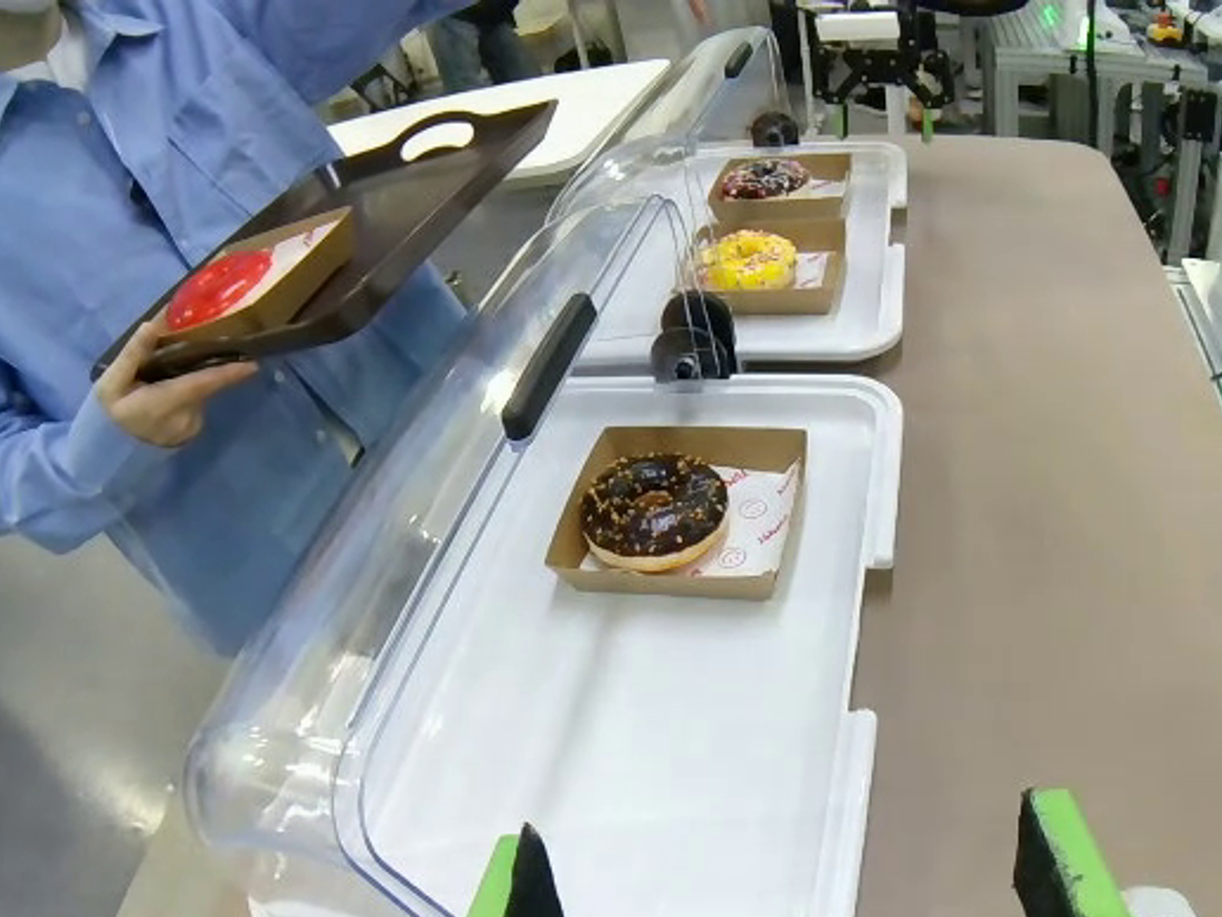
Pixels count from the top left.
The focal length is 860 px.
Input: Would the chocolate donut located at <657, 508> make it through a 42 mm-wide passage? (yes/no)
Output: no
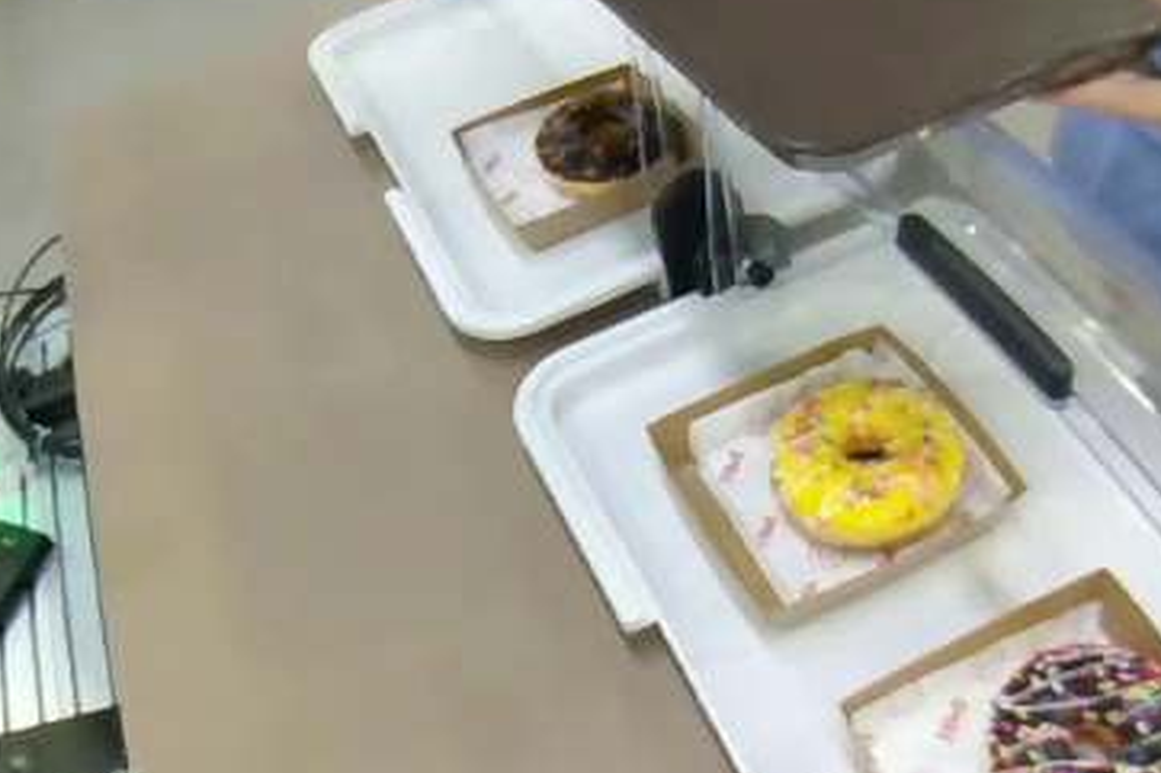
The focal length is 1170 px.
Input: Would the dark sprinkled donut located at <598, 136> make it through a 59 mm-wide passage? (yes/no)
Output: no
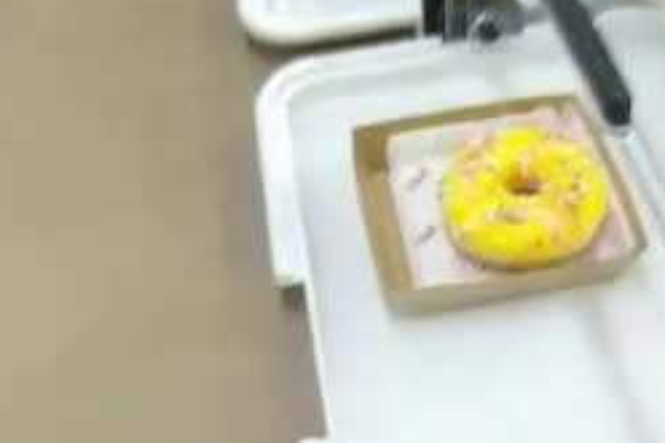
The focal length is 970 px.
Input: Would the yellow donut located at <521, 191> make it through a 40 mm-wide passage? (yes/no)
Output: no
